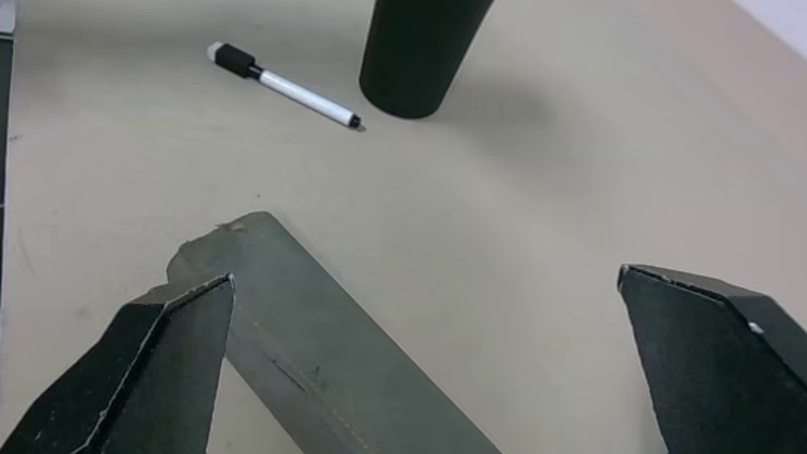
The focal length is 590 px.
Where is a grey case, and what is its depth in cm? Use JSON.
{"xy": [388, 439], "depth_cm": 21.1}
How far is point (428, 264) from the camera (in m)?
0.305
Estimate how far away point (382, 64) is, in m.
0.358
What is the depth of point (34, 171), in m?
0.285
